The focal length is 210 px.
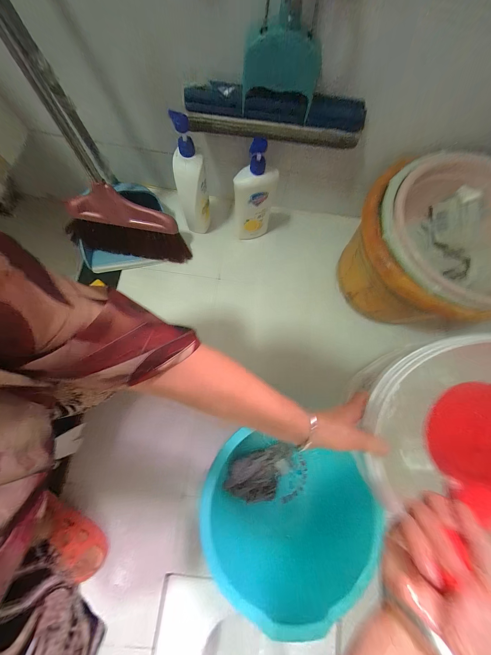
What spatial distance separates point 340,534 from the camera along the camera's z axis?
0.438 metres

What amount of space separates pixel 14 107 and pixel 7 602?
3.222ft

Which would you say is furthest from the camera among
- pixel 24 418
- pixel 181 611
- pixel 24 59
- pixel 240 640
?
pixel 240 640

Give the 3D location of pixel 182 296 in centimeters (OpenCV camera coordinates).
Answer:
(-19.6, -9.6, 63.9)

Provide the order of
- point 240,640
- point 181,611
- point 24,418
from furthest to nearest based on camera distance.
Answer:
point 240,640
point 181,611
point 24,418

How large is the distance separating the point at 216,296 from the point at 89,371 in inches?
18.66

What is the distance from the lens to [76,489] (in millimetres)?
514

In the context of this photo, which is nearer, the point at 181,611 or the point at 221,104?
the point at 221,104

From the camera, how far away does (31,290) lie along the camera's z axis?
0.504 feet

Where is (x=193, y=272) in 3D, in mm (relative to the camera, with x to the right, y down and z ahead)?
(-163, -174, 652)

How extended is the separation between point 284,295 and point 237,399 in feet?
1.486

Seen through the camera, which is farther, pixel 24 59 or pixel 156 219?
pixel 156 219

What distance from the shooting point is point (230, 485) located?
48.5 centimetres

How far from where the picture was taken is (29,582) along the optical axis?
0.256 m

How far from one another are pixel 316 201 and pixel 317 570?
94.7 centimetres

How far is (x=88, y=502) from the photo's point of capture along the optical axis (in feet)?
1.673

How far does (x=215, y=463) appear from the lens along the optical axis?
0.412 metres

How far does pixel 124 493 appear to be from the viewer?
536mm

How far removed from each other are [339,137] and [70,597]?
3.019ft

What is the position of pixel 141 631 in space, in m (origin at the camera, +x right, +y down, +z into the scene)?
(-0.231, 0.675, 0.459)

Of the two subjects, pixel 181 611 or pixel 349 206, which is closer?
pixel 181 611

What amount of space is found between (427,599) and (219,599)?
23.94 inches

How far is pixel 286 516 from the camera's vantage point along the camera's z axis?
19.40 inches
